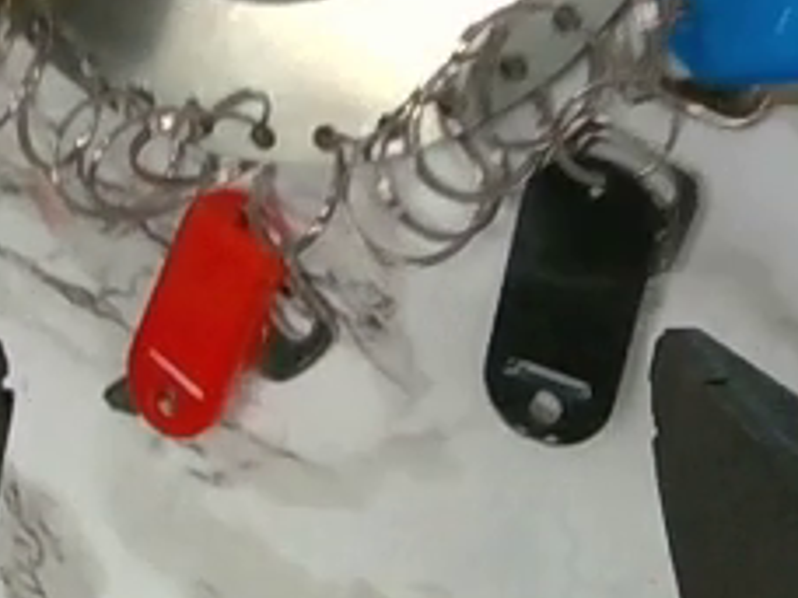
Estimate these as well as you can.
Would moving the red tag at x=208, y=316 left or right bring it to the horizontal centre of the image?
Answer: right
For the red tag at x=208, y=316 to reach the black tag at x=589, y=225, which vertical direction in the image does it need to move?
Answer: up
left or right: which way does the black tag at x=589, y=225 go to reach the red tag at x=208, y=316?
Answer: left
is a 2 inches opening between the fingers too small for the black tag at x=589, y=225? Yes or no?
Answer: no
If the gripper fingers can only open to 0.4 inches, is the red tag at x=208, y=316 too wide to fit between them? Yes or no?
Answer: yes
